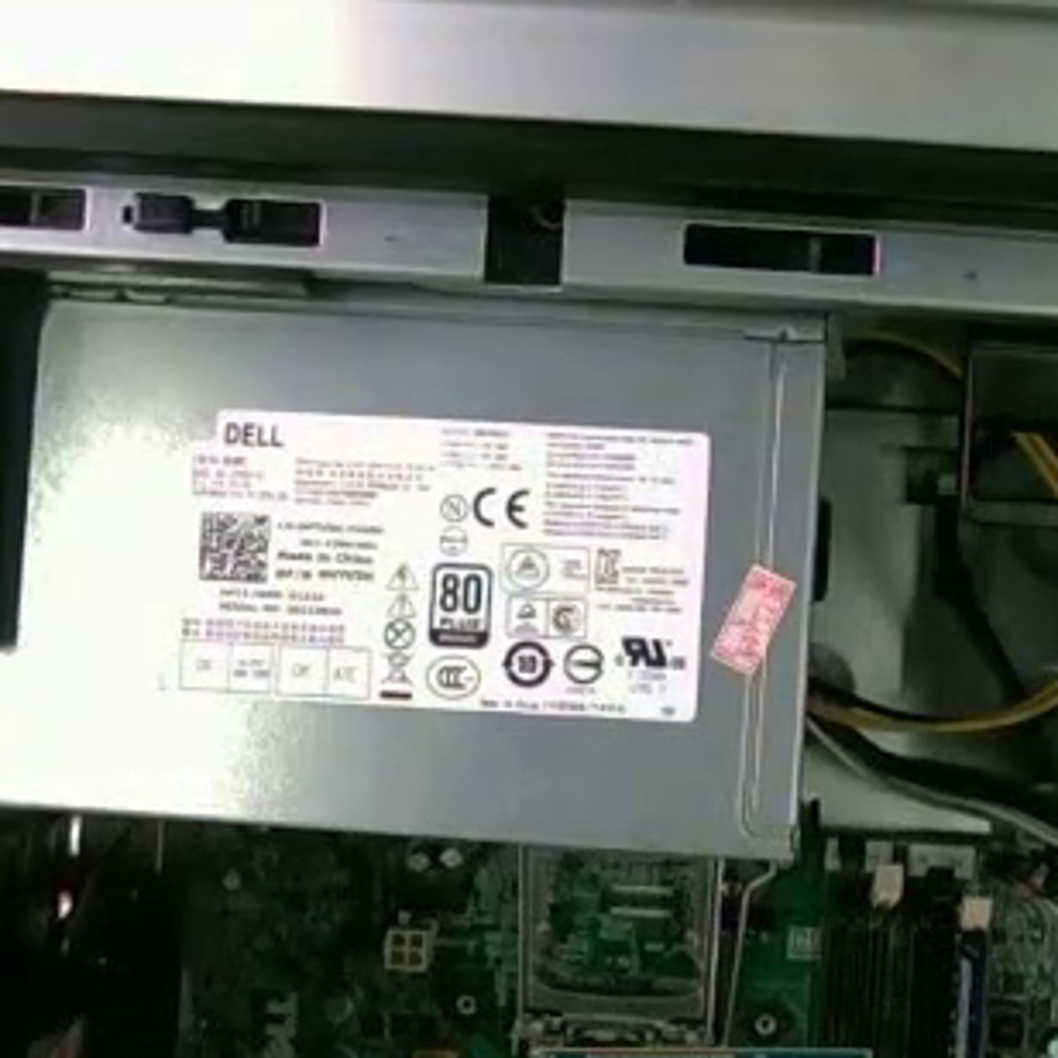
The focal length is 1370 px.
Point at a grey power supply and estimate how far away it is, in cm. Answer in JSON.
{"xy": [383, 561], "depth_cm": 20.1}
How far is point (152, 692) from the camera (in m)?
0.20
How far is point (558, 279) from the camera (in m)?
0.20
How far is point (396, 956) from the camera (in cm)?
33.4
